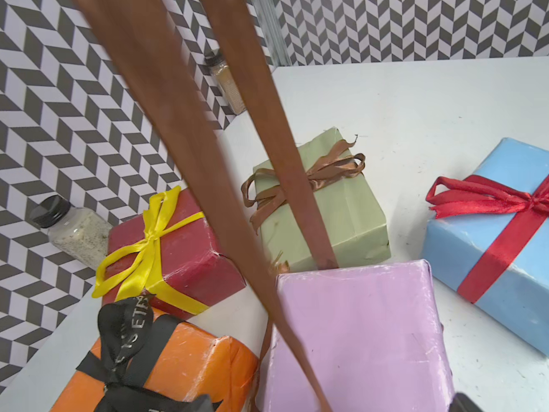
Give the depth of the surface at (x=337, y=330) relative to the camera. (Unit: cm) Number only. Answer: 20.2
delta depth the surface at (x=332, y=35) vs the surface at (x=6, y=262)? (Unit: cm) Number only. Answer: 26.5
Is the surface at (x=341, y=101) more remote from the camera than the black ribbon at (x=133, y=332)? Answer: yes
